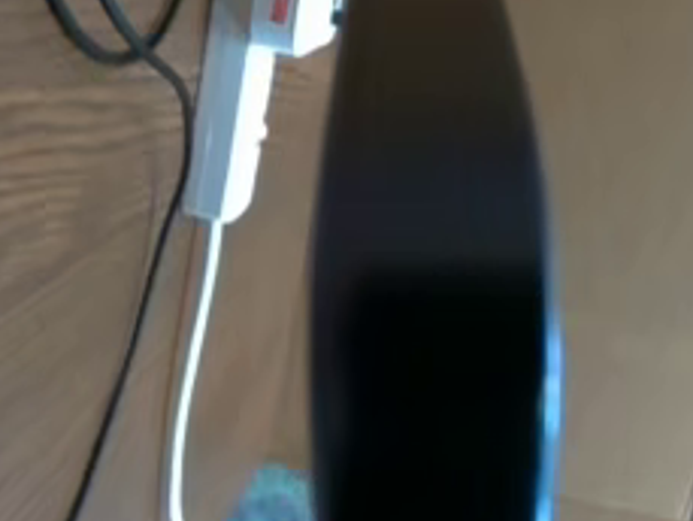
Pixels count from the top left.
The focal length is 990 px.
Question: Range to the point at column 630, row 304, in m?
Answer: 0.926 m

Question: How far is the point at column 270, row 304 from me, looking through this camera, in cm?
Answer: 84.6 cm

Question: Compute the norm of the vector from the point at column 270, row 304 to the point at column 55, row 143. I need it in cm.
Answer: 47.1 cm

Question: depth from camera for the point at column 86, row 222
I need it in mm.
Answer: 431 mm

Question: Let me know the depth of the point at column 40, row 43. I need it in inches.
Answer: 14.0 in

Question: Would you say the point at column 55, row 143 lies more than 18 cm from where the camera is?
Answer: yes

